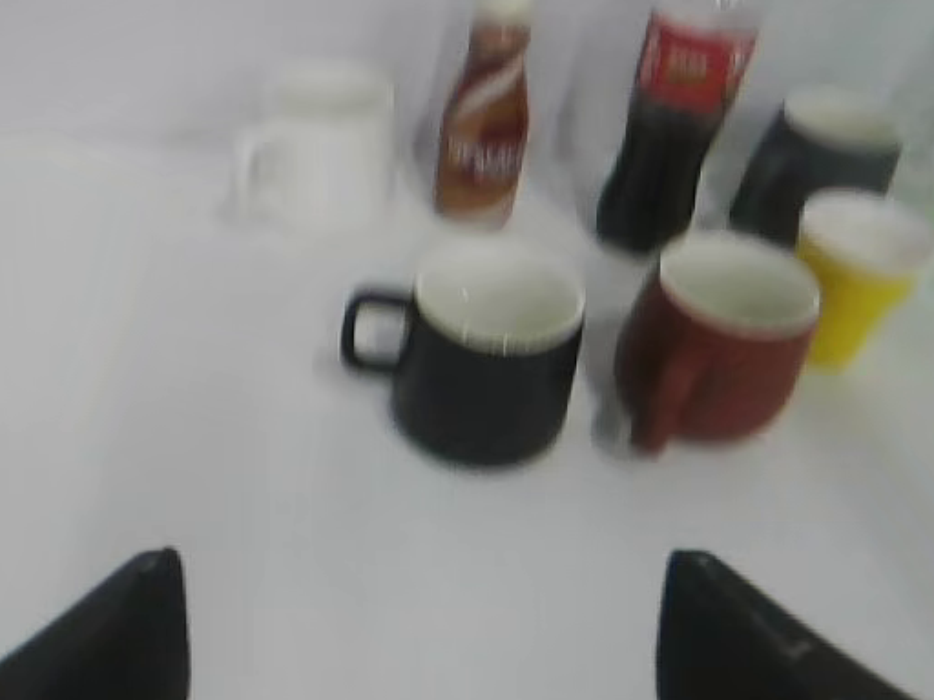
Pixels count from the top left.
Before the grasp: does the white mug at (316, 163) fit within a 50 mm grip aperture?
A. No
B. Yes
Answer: A
